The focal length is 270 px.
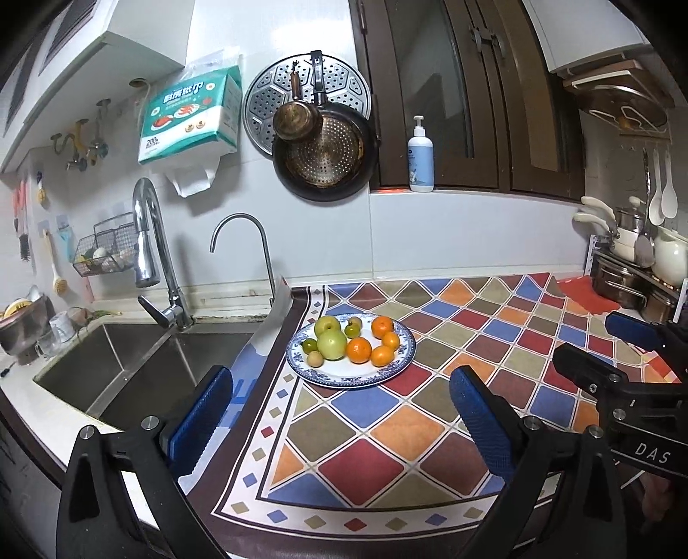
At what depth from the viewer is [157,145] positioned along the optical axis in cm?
40.5

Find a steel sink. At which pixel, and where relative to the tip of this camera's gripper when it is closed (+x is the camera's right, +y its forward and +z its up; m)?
[128,366], offset (-0.487, 0.314, -0.135)

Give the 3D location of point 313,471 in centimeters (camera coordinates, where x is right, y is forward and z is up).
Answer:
(-3.0, 23.7, -19.4)

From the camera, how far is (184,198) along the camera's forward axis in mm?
568

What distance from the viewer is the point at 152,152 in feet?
1.340

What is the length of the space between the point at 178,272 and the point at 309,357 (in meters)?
0.507

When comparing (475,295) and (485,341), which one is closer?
(485,341)

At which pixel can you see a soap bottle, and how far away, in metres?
(420, 158), 0.527 metres

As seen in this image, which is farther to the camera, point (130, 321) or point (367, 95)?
point (130, 321)

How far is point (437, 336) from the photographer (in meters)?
0.457

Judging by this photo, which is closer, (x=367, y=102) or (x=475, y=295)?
(x=367, y=102)

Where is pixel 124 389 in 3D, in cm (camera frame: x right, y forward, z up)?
(-43.7, 37.3, -19.7)

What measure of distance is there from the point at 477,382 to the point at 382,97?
2.216 ft

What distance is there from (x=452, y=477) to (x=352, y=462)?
11.0 cm

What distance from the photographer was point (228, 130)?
437mm

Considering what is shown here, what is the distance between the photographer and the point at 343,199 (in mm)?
567

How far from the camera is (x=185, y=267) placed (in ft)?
2.109

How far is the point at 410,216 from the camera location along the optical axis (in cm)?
57.6

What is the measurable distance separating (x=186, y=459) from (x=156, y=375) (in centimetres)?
50.1

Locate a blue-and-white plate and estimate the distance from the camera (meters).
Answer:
(353, 380), 0.361 meters
